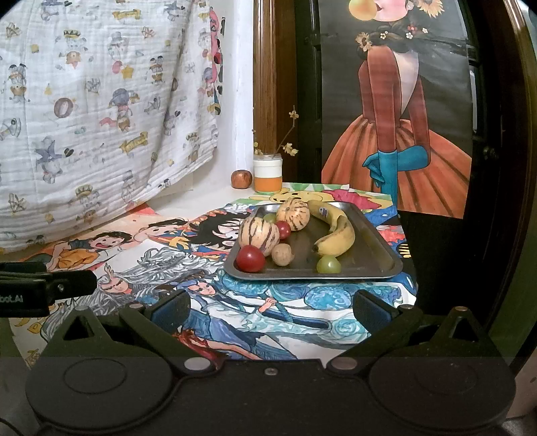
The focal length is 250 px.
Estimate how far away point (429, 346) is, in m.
0.06
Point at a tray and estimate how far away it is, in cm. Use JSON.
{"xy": [369, 241], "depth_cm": 34.0}
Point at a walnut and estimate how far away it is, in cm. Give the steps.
Position in the image: (283, 255)
Edge pixels: (278, 244), (286, 266)
Size in the image = sqrt((286 - 278)^2 + (266 - 244)^2) = 23 px
Actual size ≈ 2.7 cm
Depth = focal length * actual size / size in the image = 250 * 2.7 / 23 = 29.3 cm
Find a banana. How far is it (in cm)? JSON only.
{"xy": [336, 231], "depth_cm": 31.8}
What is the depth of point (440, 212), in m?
0.80
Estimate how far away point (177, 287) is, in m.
0.24
